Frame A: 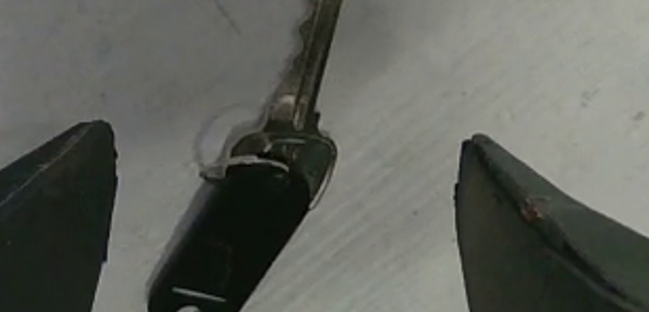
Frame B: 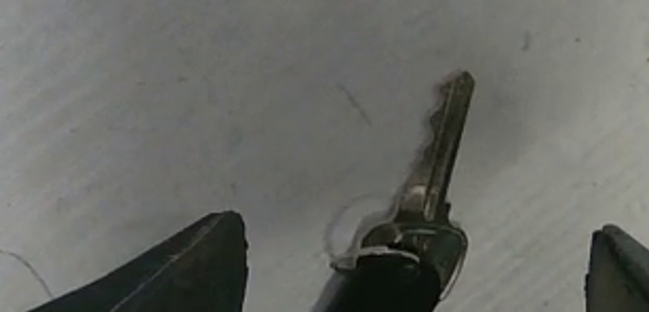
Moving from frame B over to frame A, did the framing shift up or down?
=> down
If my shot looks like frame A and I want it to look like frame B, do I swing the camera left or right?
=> left
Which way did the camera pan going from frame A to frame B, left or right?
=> left
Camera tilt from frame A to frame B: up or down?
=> up
